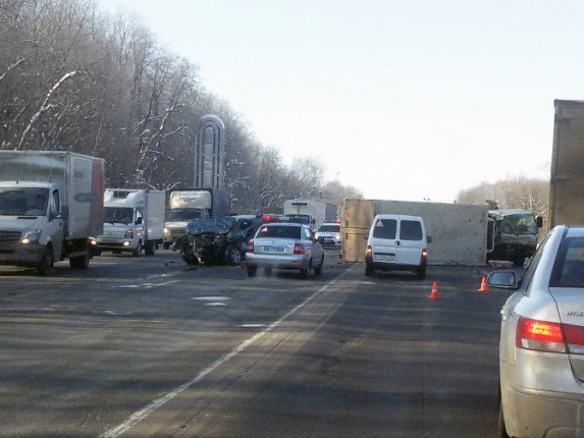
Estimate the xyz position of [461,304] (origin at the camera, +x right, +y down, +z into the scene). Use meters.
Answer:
(3.56, 1.79, 18.74)

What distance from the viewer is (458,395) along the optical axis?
8397 mm

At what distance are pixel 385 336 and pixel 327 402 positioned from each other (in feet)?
16.4

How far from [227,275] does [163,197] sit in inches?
654

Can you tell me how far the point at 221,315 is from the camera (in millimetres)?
14992

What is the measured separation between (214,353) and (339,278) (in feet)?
50.6

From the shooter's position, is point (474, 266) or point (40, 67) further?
point (40, 67)

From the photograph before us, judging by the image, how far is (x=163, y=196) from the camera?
135ft

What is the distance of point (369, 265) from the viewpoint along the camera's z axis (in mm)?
26439

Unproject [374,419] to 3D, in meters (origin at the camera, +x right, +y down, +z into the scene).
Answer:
(0.68, 1.65, 7.33)

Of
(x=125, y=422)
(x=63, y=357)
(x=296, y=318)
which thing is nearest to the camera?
(x=125, y=422)

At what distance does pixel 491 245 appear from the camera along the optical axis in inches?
1376

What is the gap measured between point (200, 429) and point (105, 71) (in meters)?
54.9

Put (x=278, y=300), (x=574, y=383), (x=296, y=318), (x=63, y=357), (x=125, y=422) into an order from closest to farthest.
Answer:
(x=574, y=383) < (x=125, y=422) < (x=63, y=357) < (x=296, y=318) < (x=278, y=300)

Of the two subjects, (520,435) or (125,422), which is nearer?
(520,435)

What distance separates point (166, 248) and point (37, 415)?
1525 inches

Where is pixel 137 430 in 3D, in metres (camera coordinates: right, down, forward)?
(-1.17, 1.59, 6.72)

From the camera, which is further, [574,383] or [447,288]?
[447,288]

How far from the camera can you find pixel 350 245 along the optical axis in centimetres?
3292

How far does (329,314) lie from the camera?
51.1 feet

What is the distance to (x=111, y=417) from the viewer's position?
7173mm

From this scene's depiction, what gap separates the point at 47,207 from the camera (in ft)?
75.5

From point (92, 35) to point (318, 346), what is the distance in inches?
2347
